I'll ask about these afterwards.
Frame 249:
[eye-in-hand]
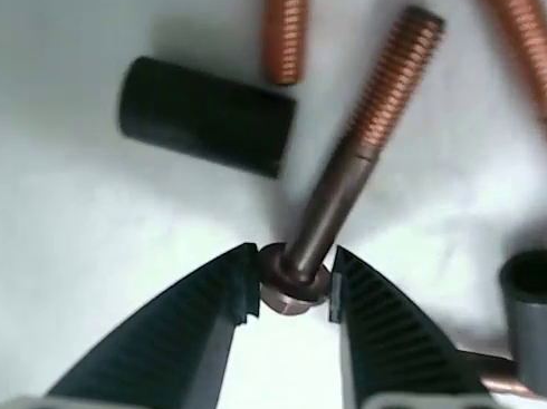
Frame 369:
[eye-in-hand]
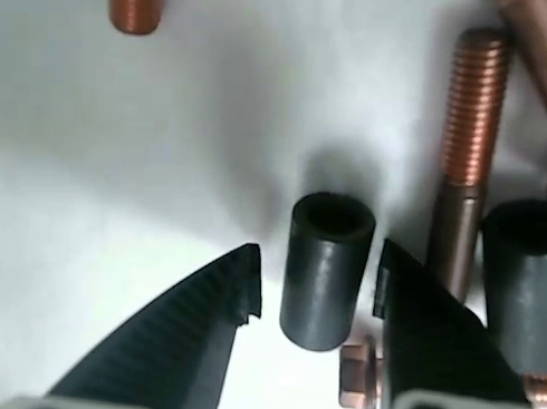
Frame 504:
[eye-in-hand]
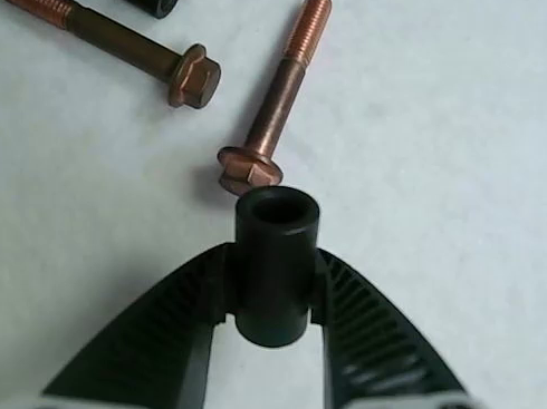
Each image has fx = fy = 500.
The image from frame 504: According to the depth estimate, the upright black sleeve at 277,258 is 11.6 cm from the camera.
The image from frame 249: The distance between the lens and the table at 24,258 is 16.6 cm.
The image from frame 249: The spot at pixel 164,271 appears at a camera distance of 15.8 cm.
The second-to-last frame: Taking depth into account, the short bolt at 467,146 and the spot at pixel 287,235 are 5.9 cm apart.
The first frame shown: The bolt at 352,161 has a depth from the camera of 11.8 cm.
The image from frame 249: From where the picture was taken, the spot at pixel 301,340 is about 16.1 cm away.
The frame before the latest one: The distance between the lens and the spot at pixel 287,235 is 15.1 cm.
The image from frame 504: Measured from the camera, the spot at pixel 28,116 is 16.0 cm away.
